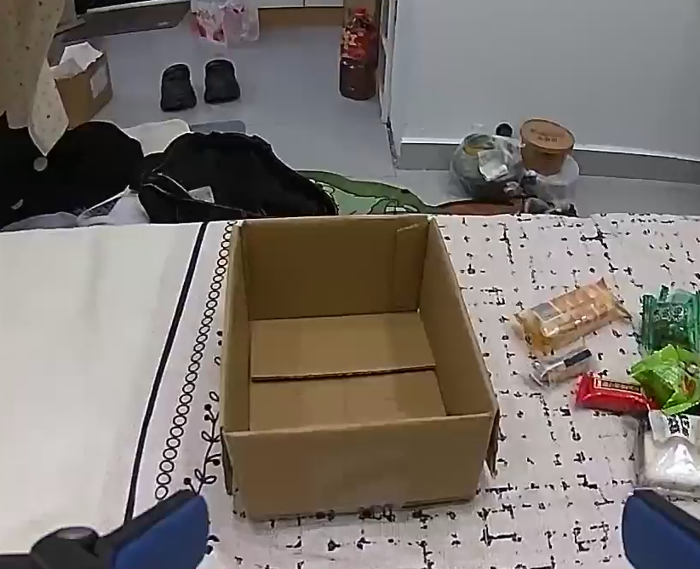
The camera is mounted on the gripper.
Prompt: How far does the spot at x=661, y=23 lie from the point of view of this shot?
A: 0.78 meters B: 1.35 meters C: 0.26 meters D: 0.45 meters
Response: B

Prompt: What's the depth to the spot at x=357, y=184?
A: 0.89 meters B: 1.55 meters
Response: B

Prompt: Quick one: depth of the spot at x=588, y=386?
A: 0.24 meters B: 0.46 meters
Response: B

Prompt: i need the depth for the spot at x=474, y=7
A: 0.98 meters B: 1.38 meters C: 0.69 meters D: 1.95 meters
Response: B

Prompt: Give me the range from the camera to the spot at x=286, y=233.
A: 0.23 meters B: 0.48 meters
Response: B

